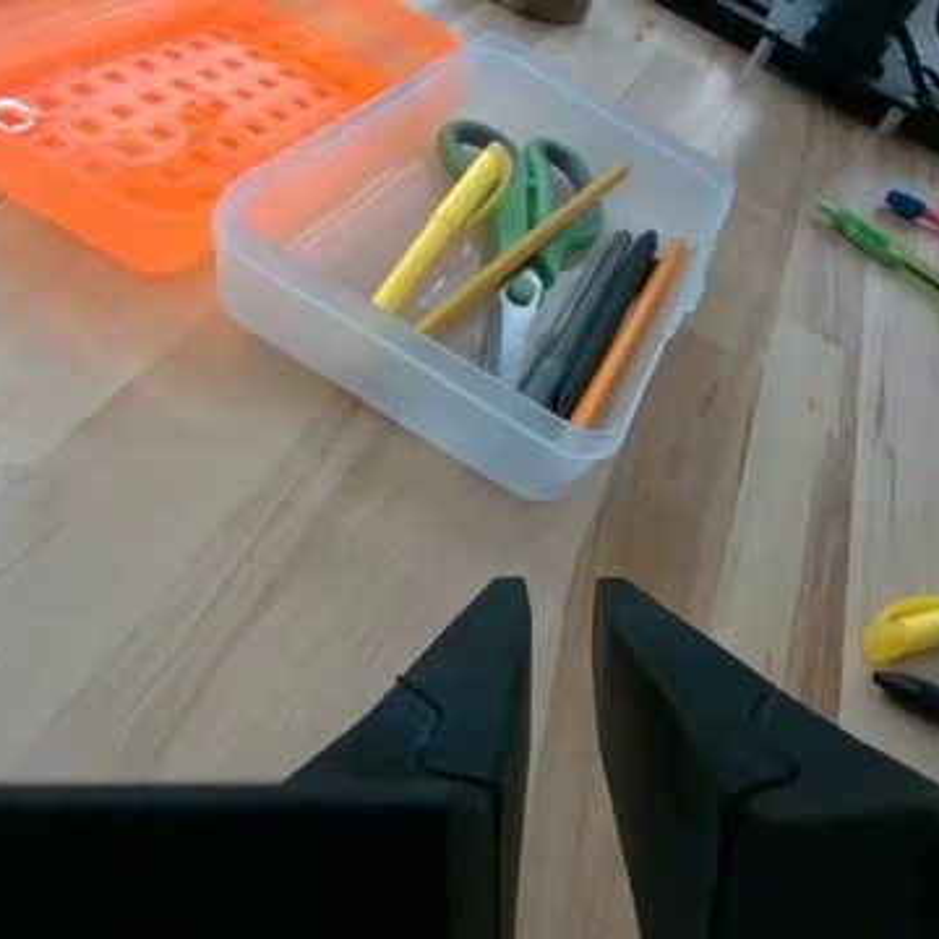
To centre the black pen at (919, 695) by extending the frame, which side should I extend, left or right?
right
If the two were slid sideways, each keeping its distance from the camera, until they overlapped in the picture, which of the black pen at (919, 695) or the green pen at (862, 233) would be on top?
the black pen
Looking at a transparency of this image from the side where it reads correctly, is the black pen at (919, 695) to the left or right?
right
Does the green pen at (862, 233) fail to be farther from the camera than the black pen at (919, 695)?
no
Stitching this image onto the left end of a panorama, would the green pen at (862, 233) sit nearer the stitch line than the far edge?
yes
